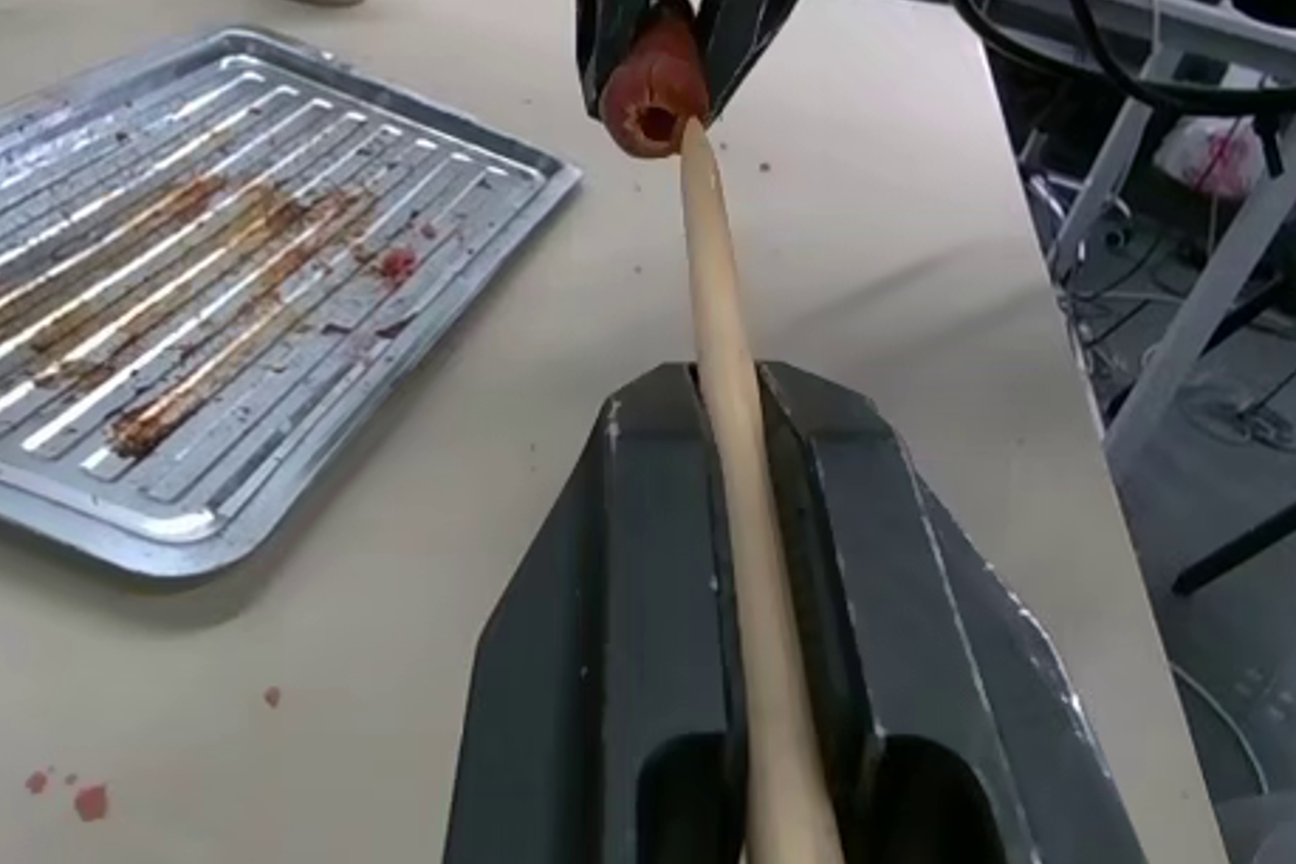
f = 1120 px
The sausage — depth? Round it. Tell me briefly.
Roughly 17 cm from the viewpoint.
